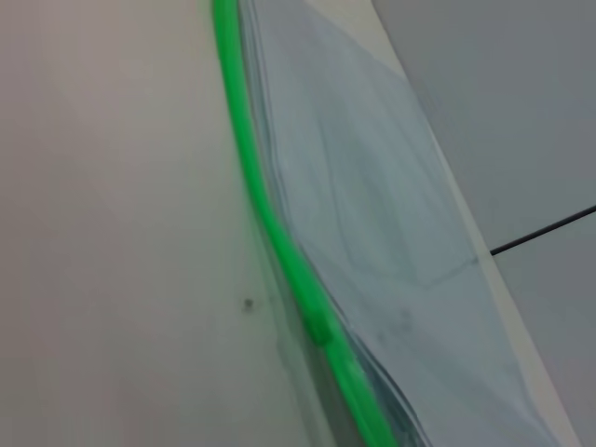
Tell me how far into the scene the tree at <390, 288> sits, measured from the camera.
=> No tree visible
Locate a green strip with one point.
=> <280, 234>
